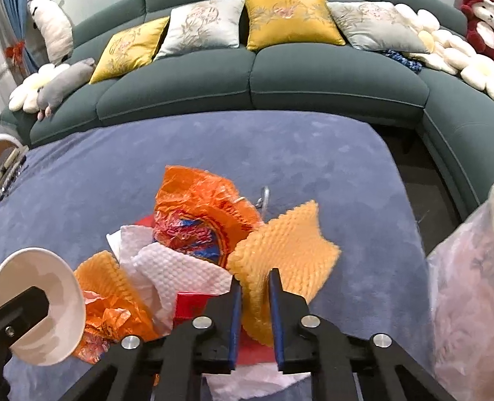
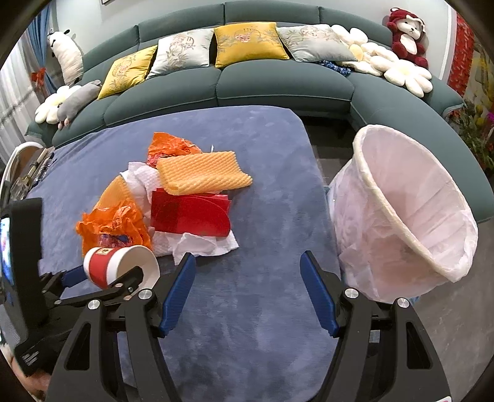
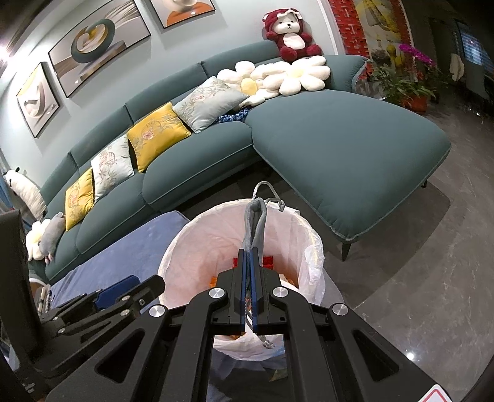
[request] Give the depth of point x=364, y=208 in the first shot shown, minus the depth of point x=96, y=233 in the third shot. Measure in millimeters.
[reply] -683
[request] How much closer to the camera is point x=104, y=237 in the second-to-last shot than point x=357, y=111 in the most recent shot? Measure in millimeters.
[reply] 463
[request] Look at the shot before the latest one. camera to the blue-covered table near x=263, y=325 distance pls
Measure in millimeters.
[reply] 179
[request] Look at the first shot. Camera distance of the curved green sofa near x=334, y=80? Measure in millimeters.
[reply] 695
